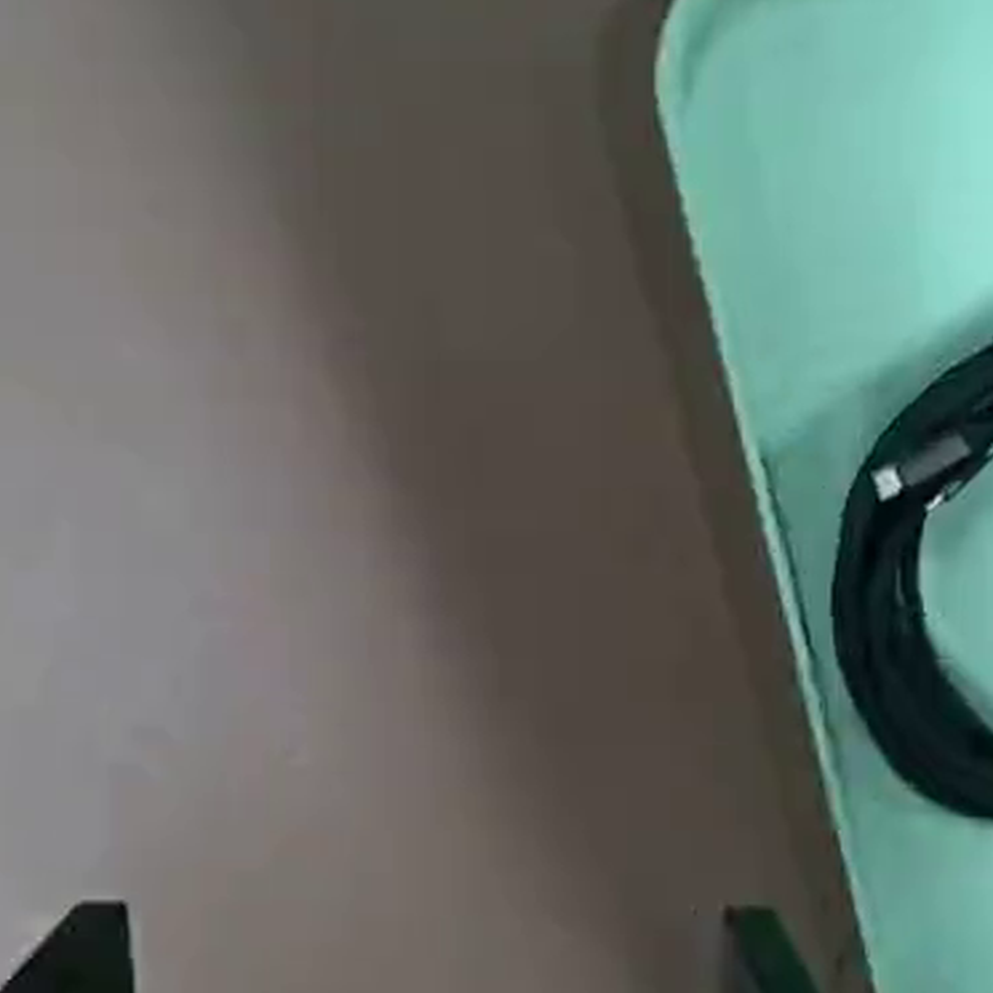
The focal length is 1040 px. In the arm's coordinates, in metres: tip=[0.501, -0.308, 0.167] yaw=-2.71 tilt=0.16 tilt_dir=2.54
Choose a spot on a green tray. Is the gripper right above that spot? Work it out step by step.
Green tray: at (943, 140)
Spot straight below the gripper: (424, 607)
Offset right in the image ≈ 0.149 m
Offset up in the image ≈ 0.136 m
Image right, in the arm's axes = (cos(yaw), sin(yaw)) = (cos(-2.71), sin(-2.71)) = (-0.908, -0.418)
Image up, in the arm's axes = (-sin(yaw), cos(yaw)) = (0.418, -0.908)
Move = offset right × image right + offset up × image up = 0.149 × (-0.908, -0.418) + 0.136 × (0.418, -0.908) = (-0.078, -0.186) m
Goal = tip + move = (0.501, -0.308) + (-0.078, -0.186) = (0.423, -0.494) m
Length of the move = √((-0.078)² + (-0.186)²) = 0.202 m
Lined up (within 0.02 m)? 0.202 ≥ 0.02, so no
